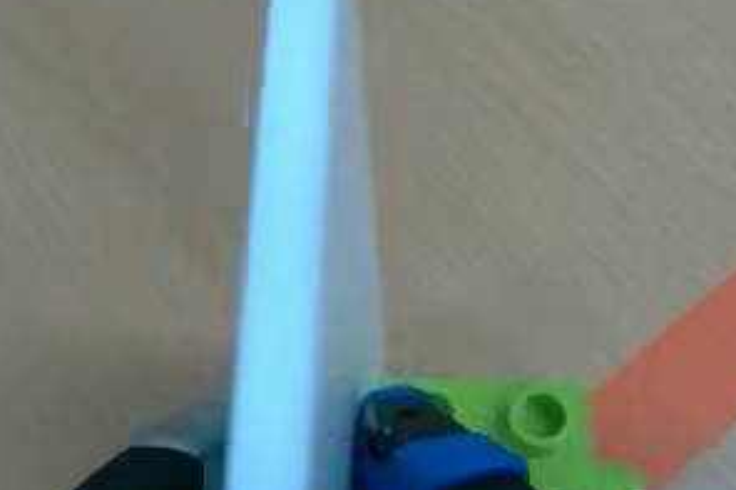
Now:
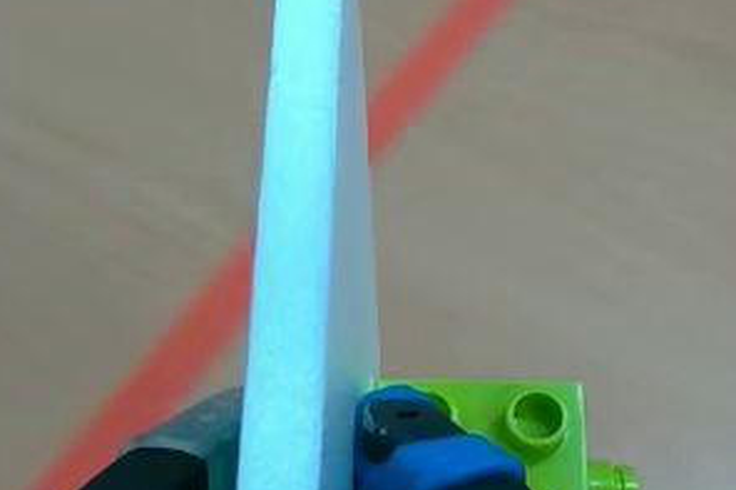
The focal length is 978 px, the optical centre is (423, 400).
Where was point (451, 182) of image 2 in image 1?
out of view
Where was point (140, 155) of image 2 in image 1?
out of view
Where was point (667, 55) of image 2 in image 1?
out of view
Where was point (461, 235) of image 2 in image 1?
out of view
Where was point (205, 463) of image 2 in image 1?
on the gripper
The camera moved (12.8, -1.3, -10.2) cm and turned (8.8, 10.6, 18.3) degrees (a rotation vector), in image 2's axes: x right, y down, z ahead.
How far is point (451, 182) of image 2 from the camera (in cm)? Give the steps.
Same point in image 1: out of view, so can't triangulate
Depth by eye ≈ 36.1 cm
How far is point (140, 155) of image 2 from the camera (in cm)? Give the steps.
Same point in image 1: out of view, so can't triangulate
Depth by eye ≈ 36.1 cm
